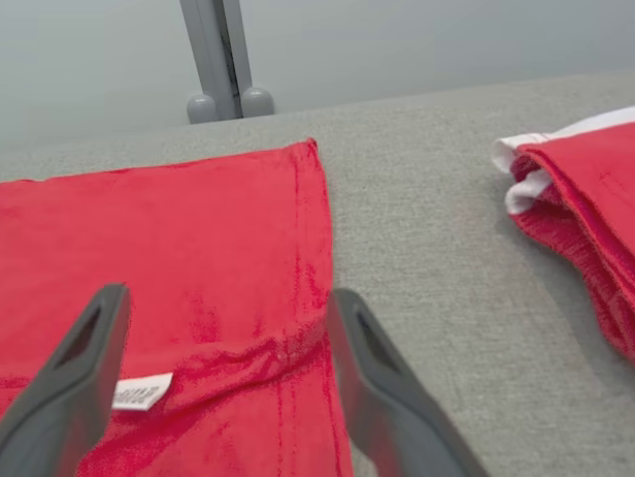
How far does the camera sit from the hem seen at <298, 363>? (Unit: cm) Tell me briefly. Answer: About 17.7 cm.
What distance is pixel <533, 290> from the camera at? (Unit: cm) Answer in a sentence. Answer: It's about 21.7 cm away.
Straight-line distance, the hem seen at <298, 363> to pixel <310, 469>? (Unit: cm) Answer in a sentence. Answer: They're about 4.1 cm apart.
